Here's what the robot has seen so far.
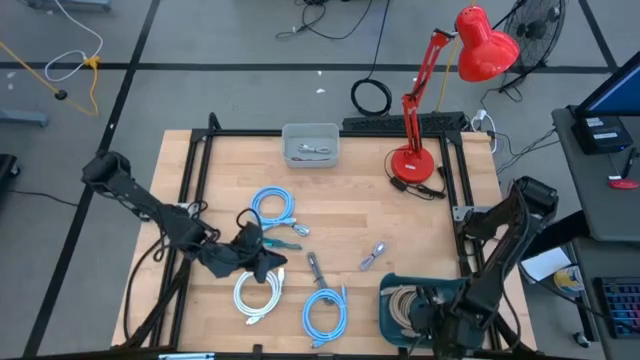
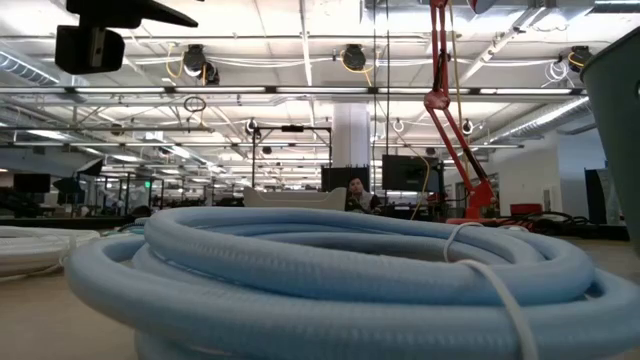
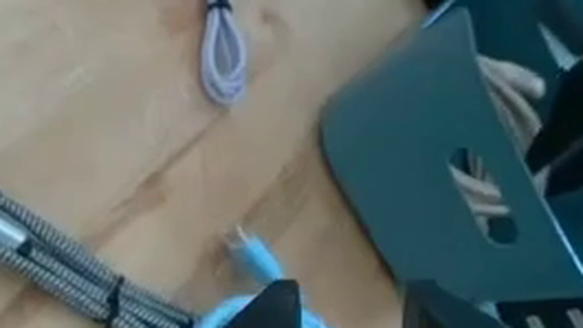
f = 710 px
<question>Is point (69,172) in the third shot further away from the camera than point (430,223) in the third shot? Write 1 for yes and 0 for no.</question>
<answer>0</answer>
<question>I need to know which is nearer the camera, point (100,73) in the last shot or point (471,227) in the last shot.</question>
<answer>point (100,73) in the last shot</answer>
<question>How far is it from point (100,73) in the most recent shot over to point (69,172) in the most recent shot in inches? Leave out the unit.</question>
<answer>2.2</answer>
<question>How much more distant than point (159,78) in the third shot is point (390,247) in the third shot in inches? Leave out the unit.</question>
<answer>3.1</answer>
